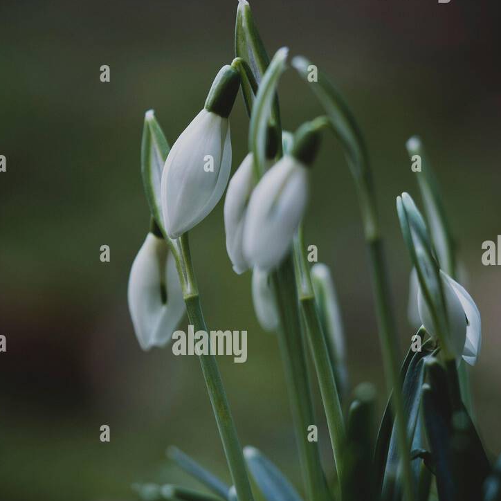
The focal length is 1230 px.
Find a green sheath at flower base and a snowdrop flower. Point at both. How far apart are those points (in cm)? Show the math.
Green sheath at flower base: pixel (153, 164), depth ≈ 20.2 cm
Snowdrop flower: pixel (199, 160), depth ≈ 18.6 cm
Offset across the image ≈ 0.8 cm
Depth offset = 20.2 − 18.6 = 1.6 cm
Total distance = √(offset across the image² + depth offset²) = √(0.8² + 1.6²) = 1.8 cm
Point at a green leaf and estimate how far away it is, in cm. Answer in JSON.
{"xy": [359, 481], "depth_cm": 18.6}
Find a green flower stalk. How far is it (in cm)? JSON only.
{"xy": [189, 283], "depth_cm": 19.7}
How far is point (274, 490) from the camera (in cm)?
21.5
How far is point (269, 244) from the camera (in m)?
0.171
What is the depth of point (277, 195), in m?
0.171
